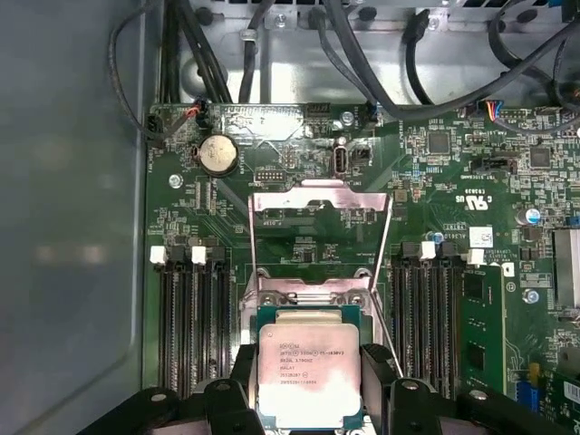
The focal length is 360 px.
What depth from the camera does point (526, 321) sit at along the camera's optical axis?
19.5 cm

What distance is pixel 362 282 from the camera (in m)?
0.19

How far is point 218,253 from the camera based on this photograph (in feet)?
0.58

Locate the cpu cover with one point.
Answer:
(319, 196)

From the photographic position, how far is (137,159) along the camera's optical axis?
0.19 m

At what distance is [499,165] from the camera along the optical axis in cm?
19.2

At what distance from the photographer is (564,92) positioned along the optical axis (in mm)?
208

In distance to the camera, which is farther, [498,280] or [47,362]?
[498,280]

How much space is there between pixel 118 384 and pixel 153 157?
117 mm

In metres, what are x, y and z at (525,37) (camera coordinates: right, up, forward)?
(0.148, 0.115, 0.222)

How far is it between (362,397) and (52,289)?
126 millimetres

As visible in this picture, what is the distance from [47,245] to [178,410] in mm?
69

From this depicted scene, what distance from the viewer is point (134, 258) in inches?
7.37

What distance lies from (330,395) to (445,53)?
0.675ft

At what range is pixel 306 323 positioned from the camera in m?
0.16

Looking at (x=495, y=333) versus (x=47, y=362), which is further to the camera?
(x=495, y=333)

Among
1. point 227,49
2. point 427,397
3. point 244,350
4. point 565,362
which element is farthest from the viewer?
point 227,49

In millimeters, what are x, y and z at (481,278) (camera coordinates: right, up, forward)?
(94, -28, 173)
